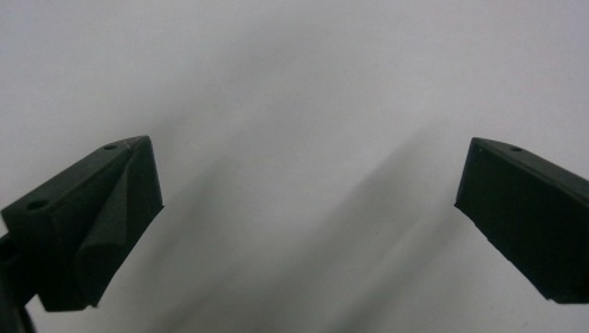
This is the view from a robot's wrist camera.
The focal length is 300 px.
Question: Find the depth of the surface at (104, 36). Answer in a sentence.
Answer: Looking through the camera, the surface at (104, 36) is about 4.6 inches away.

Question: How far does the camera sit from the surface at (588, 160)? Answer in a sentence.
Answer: In this image, the depth of the surface at (588, 160) is roughly 4.8 inches.

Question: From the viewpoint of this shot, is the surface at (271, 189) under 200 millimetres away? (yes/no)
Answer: yes

